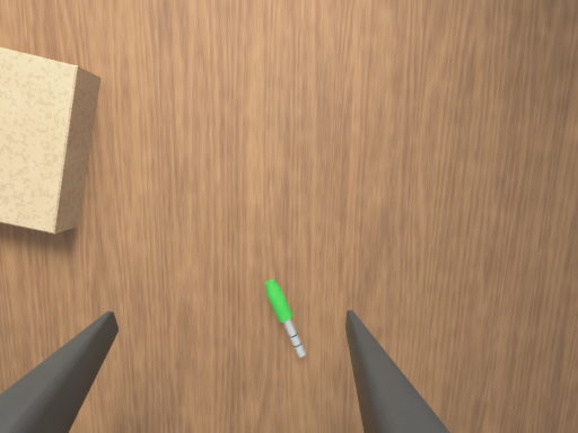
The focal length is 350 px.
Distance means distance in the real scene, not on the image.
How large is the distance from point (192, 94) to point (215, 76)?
18 mm

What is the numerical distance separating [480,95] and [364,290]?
149 mm

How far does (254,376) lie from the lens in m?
0.246

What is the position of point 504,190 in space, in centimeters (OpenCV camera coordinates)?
(14.5, -1.8, 23.3)

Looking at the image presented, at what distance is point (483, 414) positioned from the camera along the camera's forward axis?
0.847 feet

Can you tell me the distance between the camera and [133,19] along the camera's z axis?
0.208 metres

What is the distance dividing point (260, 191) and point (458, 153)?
0.437ft

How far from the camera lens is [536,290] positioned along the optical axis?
0.245 meters

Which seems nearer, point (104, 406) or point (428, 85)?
point (428, 85)

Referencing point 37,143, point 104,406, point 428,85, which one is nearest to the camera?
point 37,143

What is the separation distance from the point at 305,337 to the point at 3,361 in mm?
207

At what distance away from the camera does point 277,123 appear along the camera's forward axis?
0.221 metres

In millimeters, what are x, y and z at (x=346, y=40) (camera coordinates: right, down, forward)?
(35, -110, 215)

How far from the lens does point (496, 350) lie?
251 mm

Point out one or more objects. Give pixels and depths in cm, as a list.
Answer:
- plug (283,315): 22.9 cm

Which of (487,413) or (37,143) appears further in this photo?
(487,413)

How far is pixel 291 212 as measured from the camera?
0.753 feet

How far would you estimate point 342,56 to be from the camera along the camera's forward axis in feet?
0.709
